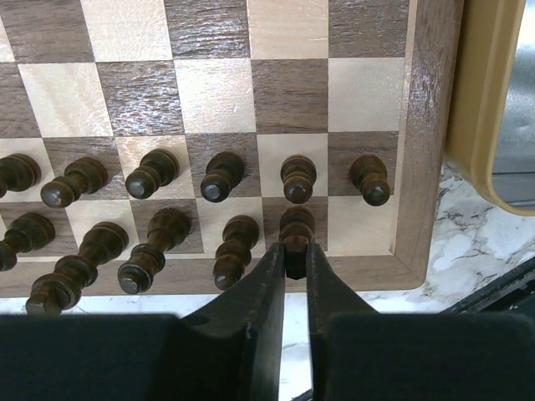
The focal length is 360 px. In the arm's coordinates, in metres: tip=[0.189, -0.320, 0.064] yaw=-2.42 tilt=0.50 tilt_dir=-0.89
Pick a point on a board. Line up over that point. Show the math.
Board: pixel (267, 79)
Spot straight below the gripper: (296, 241)
Offset right in the picture ≈ -0.011 m
Offset up in the picture ≈ 0.066 m
Picture right, in the arm's axes = (cos(yaw), sin(yaw)) = (cos(-2.42), sin(-2.42)) = (-0.751, -0.661)
Picture up, in the arm's axes = (-sin(yaw), cos(yaw)) = (0.661, -0.751)
Move = offset right × picture right + offset up × picture up = -0.011 × (-0.751, -0.661) + 0.066 × (0.661, -0.751) = (0.052, -0.042) m
Target = tip + move = (0.189, -0.320) + (0.052, -0.042) = (0.241, -0.362) m
Distance to move = √(0.052² + (-0.042)²) = 0.067 m
Already lined up (within 0.02 m)? 0.067 ≥ 0.02, so no
